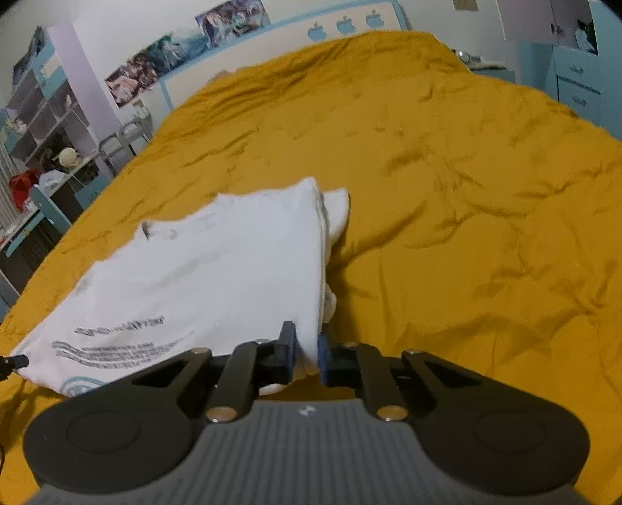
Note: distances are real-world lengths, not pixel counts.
Straight-line distance, the spot at (541, 357) to the spot at (372, 64): 133.8 cm.
Along the optical axis, the spot at (419, 42) is offset behind the spot at (464, 95) by 48.4 cm.
Checking the spot at (145, 187) against the spot at (541, 357), the farther from the camera turns out to be the spot at (145, 187).
Relative to the camera, the spot at (372, 64) sits at a depth of 106.5 cm.
Between the spot at (153, 105) and the spot at (65, 265), the one closer to the camera is the spot at (65, 265).
